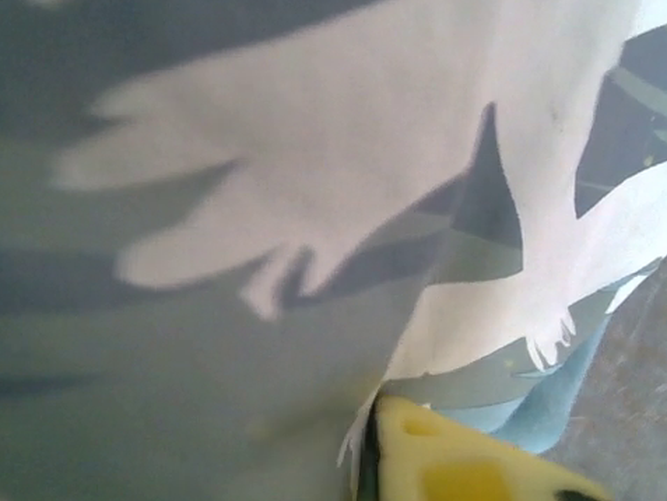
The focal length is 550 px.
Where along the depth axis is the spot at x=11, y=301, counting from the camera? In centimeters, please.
Roughly 6.1 centimeters.
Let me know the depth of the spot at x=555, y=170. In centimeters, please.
Maybe 9.6 centimeters.
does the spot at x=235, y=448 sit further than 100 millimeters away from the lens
no
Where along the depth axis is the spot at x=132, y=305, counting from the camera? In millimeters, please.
It's roughly 67 millimeters from the lens.
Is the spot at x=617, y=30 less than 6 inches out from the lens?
yes
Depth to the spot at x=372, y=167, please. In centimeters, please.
I'd estimate 7.7 centimeters.
